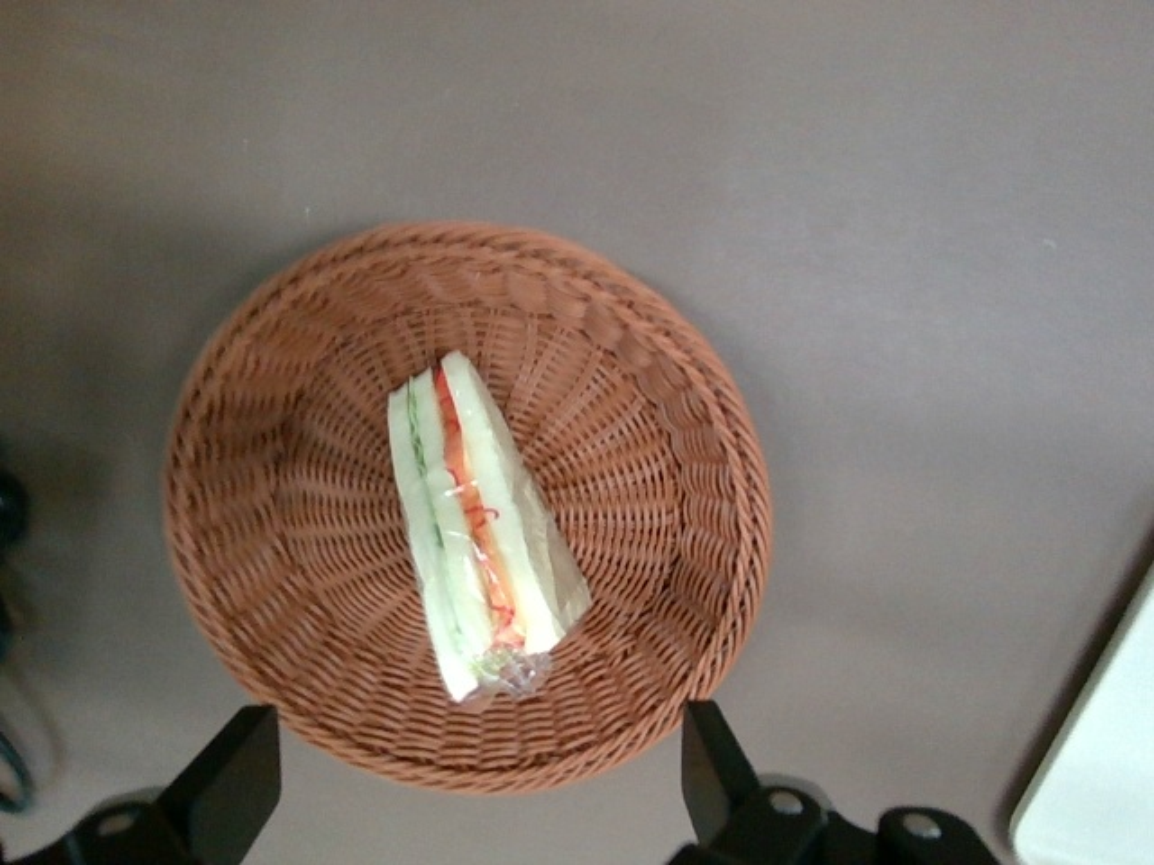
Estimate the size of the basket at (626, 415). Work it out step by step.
Actual size ≈ 28.9 cm
Edge pixels: (166, 508), (769, 508)
Size in the image = 769 - 166 = 603 px
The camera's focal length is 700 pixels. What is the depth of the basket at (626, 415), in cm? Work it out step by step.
Depth = focal length * actual size / size in the image = 700 * 28.9 / 603 = 33.5 cm
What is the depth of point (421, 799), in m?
0.446
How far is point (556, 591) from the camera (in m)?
0.291
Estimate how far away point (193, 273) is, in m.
0.363
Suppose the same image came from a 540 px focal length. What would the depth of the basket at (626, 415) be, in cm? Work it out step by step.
Depth = focal length * actual size / size in the image = 540 * 28.9 / 603 = 25.9 cm
